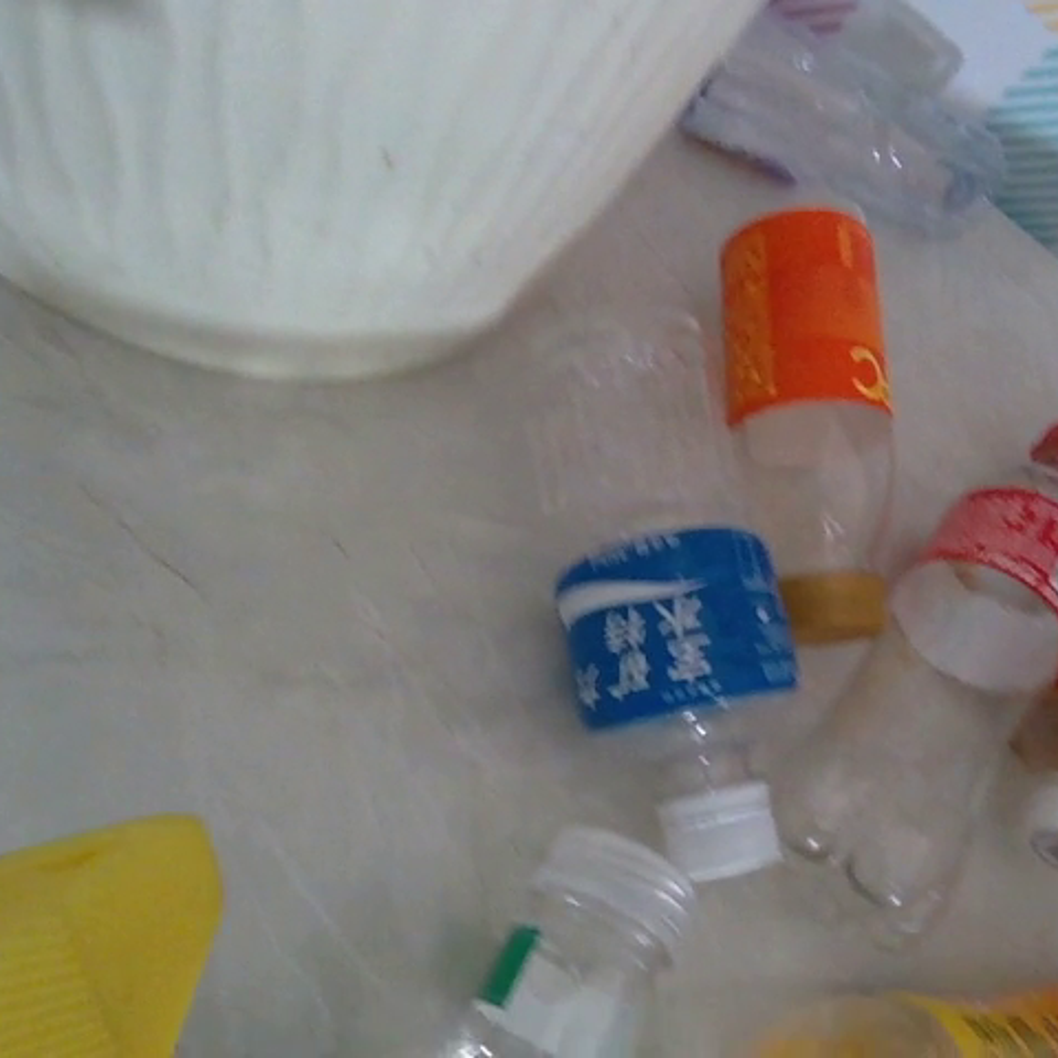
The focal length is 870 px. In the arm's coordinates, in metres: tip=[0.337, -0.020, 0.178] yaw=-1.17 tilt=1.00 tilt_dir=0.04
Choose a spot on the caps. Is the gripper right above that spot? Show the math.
Caps: at (721, 832)
Going straight down, the gripper lands at: (350, 910)
Gap right in the picture ≈ 0.083 m
Gap up in the picture ≈ 0.018 m
Picture right, in the arm's axes = (cos(yaw), sin(yaw)) = (cos(-1.17), sin(-1.17)) = (0.390, -0.921)
Picture up, in the arm's axes = (-sin(yaw), cos(yaw)) = (0.921, 0.390)
Move = gap right × picture right + gap up × picture up = 0.083 × (0.390, -0.921) + 0.018 × (0.921, 0.390) = (0.049, -0.069) m
Target = tip + move = (0.337, -0.020) + (0.049, -0.069) = (0.386, -0.089) m
Length of the move = √(0.049² + (-0.069)²) = 0.085 m
Lined up (within 0.02 m)? 0.085 ≥ 0.02, so no
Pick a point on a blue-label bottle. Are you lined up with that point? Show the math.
Blue-label bottle: at (679, 627)
Going straight down, the gripper lands at: (350, 910)
Gap right in the picture ≈ 0.060 m
Gap up in the picture ≈ 0.066 m
Picture right, in the arm's axes = (cos(yaw), sin(yaw)) = (cos(-1.17), sin(-1.17)) = (0.390, -0.921)
Picture up, in the arm's axes = (-sin(yaw), cos(yaw)) = (0.921, 0.390)
Move = gap right × picture right + gap up × picture up = 0.060 × (0.390, -0.921) + 0.066 × (0.921, 0.390) = (0.084, -0.030) m
Target = tip + move = (0.337, -0.020) + (0.084, -0.030) = (0.421, -0.050) m
Length of the move = √(0.084² + (-0.030)²) = 0.089 m
Lined up (within 0.02 m)? 0.089 ≥ 0.02, so no
